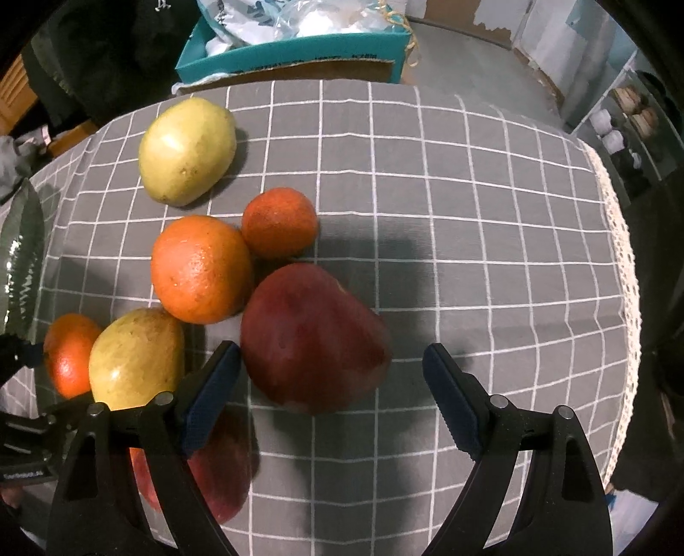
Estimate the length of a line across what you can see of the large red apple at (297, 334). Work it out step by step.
Actual size ≈ 6.4 cm
Edges: (252, 295), (366, 394)
Size in the image = sqrt((366 - 252)^2 + (394 - 295)^2) = 151 px
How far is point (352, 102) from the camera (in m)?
0.18
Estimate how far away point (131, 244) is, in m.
0.17
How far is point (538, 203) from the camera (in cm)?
16.9
